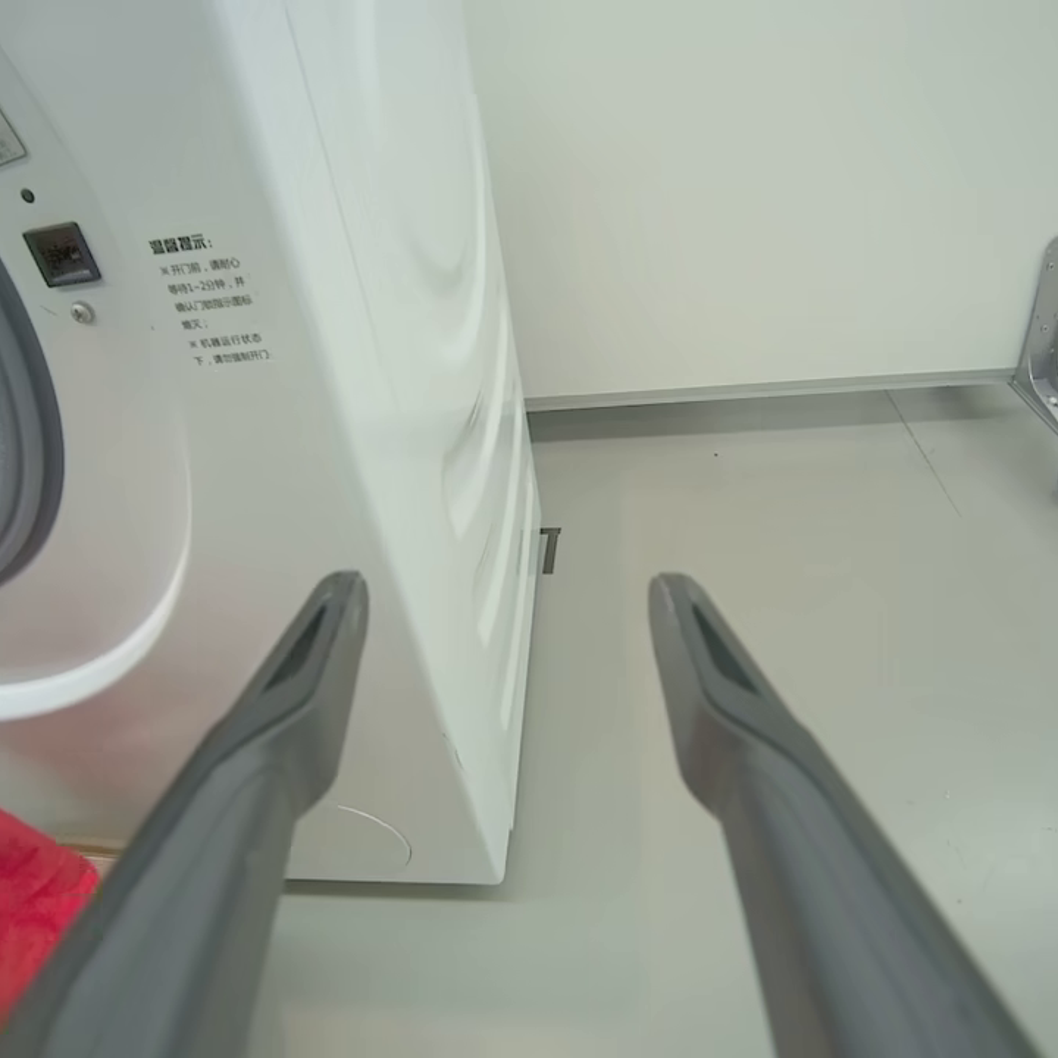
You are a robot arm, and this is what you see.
(1) width check, the printed notice at (x=202, y=269) vs 6 cm: is it wider
Format: JSON
Solution: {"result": false}
(2) Depth of the printed notice at (x=202, y=269) from the viewer (centimetres)? Format: JSON
Solution: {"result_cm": 24.2}
